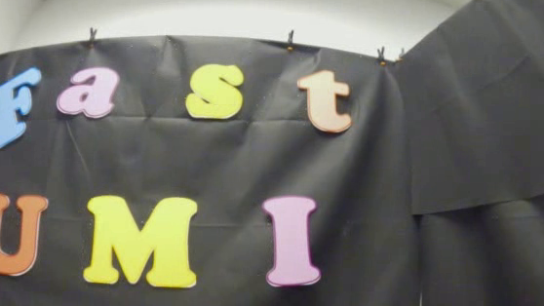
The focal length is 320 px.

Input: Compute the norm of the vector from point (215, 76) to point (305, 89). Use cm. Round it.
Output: Approx. 32 cm
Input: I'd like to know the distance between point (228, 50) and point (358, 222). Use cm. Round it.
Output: Approx. 86 cm
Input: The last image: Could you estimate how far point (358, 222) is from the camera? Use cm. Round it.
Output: Approx. 94 cm
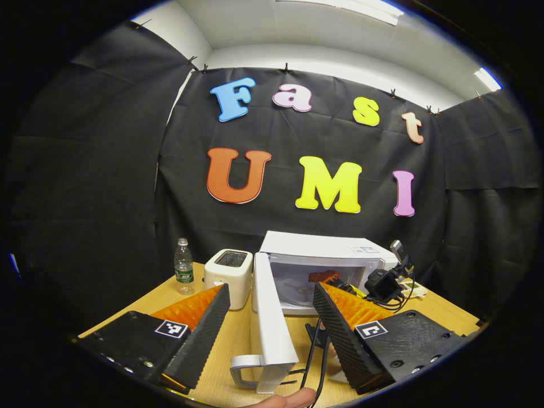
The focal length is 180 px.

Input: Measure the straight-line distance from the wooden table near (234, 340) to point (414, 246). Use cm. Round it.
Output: Approx. 105 cm
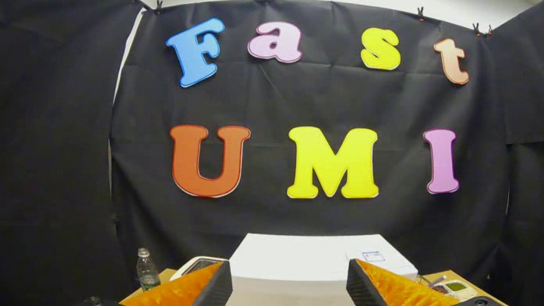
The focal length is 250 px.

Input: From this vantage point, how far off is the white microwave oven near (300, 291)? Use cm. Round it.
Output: Approx. 40 cm
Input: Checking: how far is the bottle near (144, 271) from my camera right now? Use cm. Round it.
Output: Approx. 51 cm
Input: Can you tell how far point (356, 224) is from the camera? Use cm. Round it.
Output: Approx. 84 cm
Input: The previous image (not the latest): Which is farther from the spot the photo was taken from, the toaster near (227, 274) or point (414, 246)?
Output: Point (414, 246)
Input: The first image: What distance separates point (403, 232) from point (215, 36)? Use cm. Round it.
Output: Approx. 111 cm
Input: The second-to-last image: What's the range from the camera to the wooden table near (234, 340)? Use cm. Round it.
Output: Approx. 31 cm
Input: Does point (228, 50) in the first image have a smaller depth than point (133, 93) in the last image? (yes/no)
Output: No
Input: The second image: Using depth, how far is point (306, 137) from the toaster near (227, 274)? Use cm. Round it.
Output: Approx. 79 cm
